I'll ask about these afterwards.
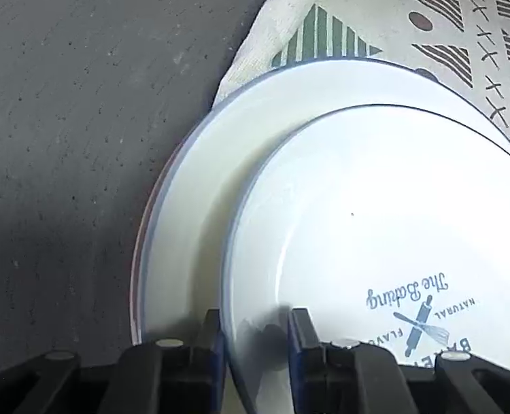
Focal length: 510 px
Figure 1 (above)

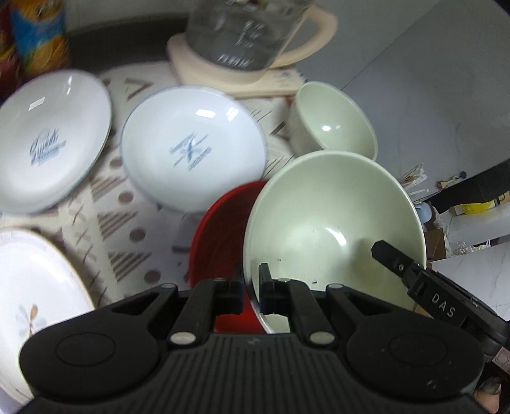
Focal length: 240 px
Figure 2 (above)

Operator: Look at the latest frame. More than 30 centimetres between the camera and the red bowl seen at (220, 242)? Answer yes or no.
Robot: no
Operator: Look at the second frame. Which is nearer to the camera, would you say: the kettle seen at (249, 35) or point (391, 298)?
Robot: point (391, 298)
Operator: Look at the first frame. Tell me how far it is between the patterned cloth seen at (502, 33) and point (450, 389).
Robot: 32.5 centimetres
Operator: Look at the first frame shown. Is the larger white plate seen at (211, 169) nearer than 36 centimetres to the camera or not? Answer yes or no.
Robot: yes
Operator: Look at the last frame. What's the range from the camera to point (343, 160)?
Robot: 16.9 centimetres
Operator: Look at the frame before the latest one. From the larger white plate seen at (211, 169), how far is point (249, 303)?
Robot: 4.5 centimetres
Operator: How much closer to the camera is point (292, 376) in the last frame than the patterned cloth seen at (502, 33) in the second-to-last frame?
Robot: 28.1 centimetres
